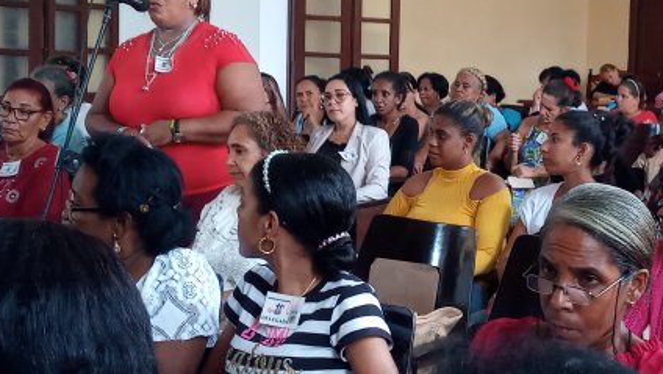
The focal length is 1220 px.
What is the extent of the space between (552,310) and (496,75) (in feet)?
28.4

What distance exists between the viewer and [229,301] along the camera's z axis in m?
2.44

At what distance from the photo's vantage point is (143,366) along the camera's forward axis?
1434 mm

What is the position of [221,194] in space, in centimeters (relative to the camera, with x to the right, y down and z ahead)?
(-31, 2, 351)

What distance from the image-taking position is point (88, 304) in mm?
1398

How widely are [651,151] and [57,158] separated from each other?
3.19 m

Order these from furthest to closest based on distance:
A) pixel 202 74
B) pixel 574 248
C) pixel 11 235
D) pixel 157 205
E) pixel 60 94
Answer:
pixel 60 94 > pixel 202 74 > pixel 157 205 > pixel 574 248 > pixel 11 235

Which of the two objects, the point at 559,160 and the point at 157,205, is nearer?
the point at 157,205

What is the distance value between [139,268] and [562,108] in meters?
3.90

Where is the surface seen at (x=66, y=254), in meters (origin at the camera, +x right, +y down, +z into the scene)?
(-0.30, 0.08, 1.42)

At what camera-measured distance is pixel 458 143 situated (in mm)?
4193

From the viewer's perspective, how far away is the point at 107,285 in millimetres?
1422

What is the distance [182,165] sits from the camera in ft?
11.9

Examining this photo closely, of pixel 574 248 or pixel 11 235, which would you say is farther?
pixel 574 248

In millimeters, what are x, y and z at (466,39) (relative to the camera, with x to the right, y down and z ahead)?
(1146, -1245, 10230)

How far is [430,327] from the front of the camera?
2.86m

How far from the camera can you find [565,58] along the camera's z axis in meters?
11.3

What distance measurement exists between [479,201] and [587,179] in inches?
14.6

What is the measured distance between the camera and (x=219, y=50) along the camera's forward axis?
360 centimetres

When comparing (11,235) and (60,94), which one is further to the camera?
(60,94)

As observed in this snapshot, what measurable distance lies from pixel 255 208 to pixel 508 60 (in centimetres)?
861

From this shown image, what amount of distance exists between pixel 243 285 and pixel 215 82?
51.2 inches

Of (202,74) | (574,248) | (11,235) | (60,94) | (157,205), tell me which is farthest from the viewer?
(60,94)
